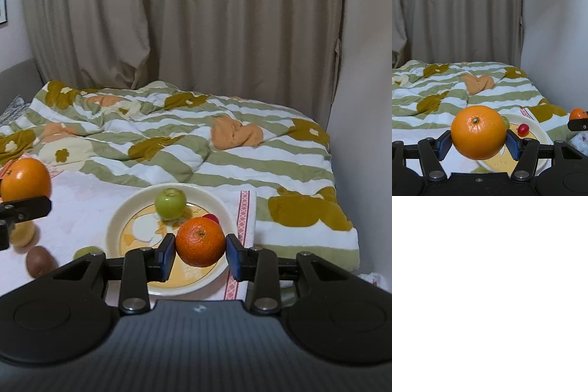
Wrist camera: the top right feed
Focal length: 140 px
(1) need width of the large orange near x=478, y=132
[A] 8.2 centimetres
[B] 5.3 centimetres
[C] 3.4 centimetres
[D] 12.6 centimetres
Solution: [B] 5.3 centimetres
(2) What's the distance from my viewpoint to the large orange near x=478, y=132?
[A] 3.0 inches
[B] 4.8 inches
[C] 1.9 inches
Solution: [B] 4.8 inches
